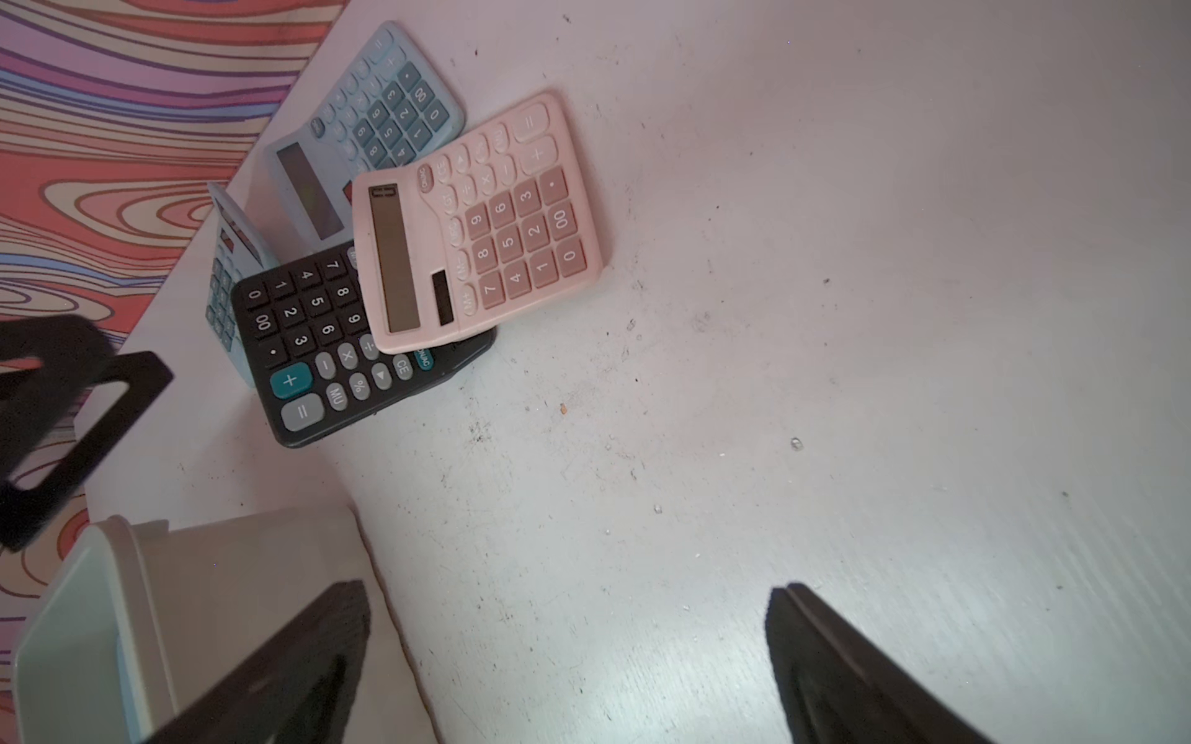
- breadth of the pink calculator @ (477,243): 15 centimeters
